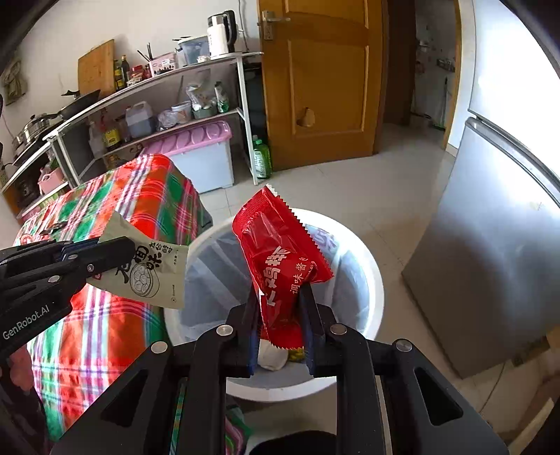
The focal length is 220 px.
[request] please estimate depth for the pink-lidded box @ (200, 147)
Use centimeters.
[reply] About 94.4 cm.
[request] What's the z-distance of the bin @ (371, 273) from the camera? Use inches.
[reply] About 8.5 in.
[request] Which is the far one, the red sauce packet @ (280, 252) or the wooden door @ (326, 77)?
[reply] Looks like the wooden door.
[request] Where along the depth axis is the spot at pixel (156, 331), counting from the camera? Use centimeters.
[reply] Close to 17.4 cm.
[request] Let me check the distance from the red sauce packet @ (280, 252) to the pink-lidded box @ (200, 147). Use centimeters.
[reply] I'd say 101.2 cm.
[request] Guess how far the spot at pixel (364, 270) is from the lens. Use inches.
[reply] The depth is 9.0 in.
